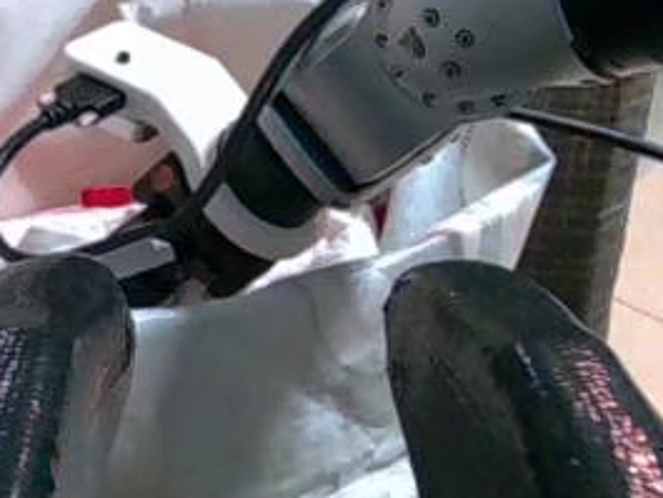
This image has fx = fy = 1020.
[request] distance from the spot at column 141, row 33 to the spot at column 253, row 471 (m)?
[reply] 0.168 m.
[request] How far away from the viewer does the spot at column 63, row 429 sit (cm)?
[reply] 6.7 cm.
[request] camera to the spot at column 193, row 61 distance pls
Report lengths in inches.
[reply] 14.9 in.
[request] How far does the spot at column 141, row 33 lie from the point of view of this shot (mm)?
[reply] 382 mm.
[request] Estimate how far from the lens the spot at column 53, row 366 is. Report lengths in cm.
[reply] 7.1 cm.
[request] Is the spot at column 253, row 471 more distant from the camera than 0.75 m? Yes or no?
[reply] No.
